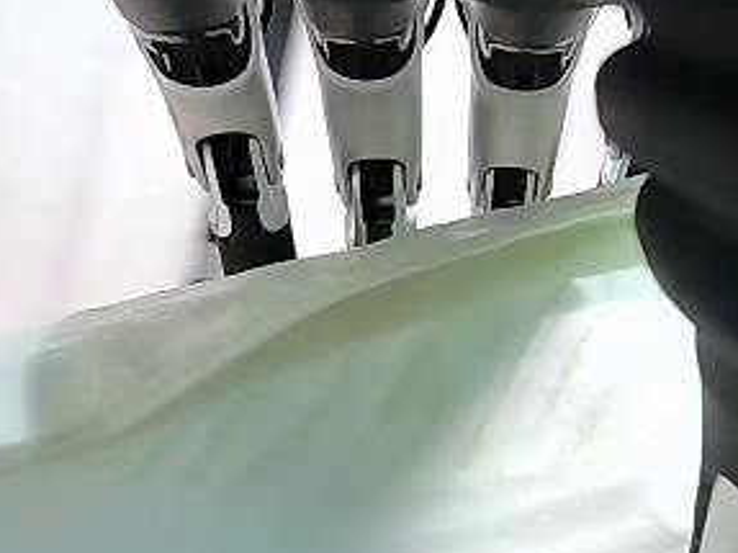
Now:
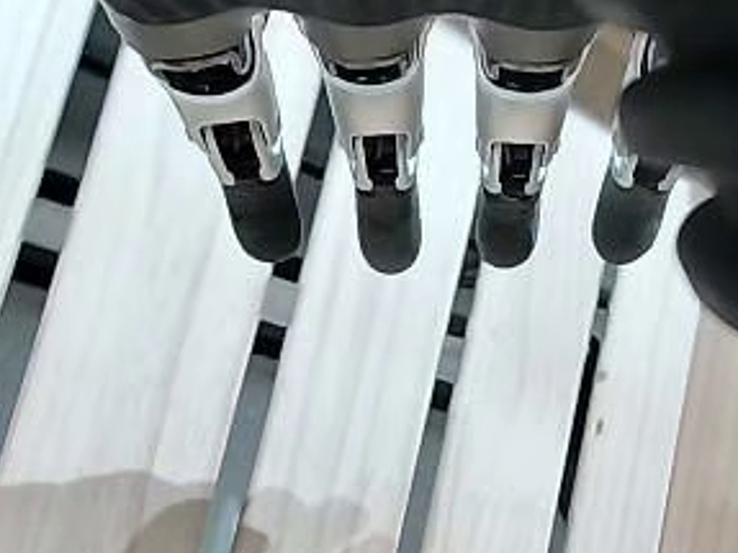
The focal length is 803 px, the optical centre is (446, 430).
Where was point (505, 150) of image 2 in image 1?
moved
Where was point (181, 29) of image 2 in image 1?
on the gripper
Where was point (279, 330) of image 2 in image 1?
hidden
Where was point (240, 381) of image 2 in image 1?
hidden
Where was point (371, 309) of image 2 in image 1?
out of view
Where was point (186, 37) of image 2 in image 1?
on the gripper
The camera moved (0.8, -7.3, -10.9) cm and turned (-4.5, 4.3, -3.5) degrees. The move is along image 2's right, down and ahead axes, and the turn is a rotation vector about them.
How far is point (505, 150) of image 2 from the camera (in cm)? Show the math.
Match in image 1: it moved, so can't triangulate
Depth by eye ≈ 15.4 cm
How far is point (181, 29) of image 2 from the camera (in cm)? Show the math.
Match in image 1: it moves with the camera, so can't triangulate
Depth by eye ≈ 9.7 cm
